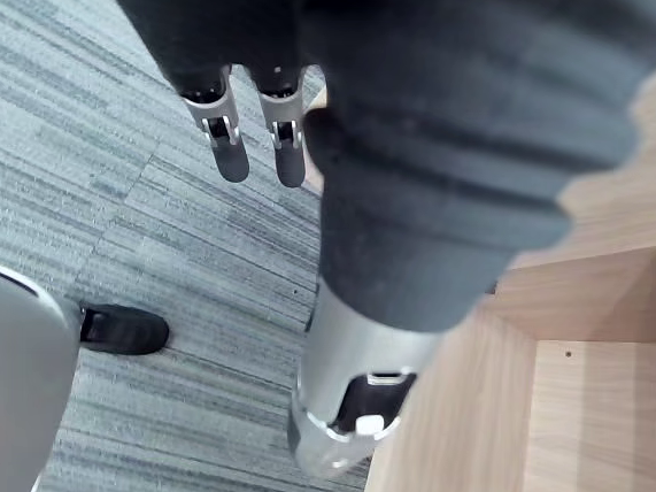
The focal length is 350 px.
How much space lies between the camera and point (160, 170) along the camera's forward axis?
58.7cm

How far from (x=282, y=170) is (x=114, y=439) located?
51.2cm

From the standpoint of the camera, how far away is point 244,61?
69mm

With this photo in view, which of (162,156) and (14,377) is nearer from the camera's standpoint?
(14,377)

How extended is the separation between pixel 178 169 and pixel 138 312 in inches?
9.62

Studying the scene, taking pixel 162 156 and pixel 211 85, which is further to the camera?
pixel 162 156

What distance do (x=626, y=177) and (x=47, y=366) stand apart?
1.727 ft

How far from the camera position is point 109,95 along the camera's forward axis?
1.880 feet

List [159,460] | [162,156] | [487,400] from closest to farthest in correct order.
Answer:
[159,460], [162,156], [487,400]

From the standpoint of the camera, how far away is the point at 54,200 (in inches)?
20.12

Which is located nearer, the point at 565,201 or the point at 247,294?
the point at 565,201

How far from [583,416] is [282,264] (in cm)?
67.7

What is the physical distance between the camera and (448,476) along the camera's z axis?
0.657 metres

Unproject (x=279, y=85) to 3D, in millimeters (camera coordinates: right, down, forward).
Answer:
(-16, -54, 118)

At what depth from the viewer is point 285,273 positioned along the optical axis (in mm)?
656

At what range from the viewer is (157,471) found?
50.6 cm

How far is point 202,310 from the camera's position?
577mm

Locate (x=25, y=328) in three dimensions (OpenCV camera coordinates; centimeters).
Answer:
(-16.2, 4.4, 18.8)

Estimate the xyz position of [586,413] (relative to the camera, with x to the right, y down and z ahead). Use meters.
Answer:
(0.520, 0.336, 0.699)

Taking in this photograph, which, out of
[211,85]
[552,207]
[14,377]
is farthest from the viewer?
[14,377]

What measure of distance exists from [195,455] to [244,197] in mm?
428

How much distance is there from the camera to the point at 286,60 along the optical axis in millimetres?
68

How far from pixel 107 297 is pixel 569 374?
0.907m
